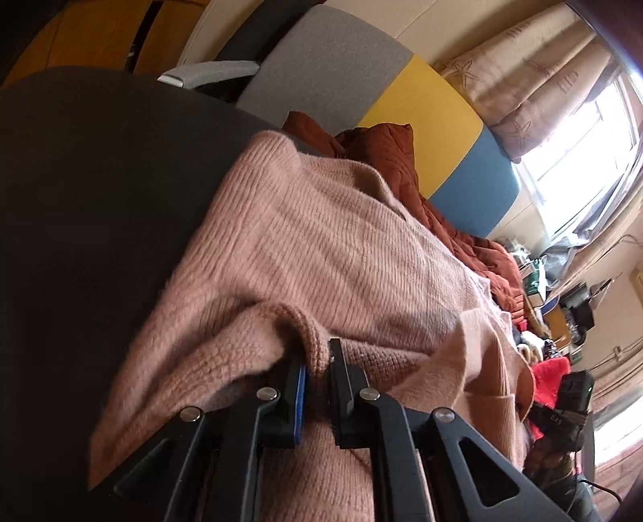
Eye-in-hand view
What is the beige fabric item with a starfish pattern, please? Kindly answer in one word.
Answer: Curtain
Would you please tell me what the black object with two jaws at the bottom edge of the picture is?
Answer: It is a gripper, with its two jaws at the knitted fabric.
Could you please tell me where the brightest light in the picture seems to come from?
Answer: The brightest light comes from the windows on the right side.
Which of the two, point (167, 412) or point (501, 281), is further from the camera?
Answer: point (501, 281)
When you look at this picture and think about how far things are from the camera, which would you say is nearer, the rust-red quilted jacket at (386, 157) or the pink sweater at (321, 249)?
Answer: the pink sweater
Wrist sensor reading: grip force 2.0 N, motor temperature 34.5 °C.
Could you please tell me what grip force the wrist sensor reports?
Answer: 2.0 N
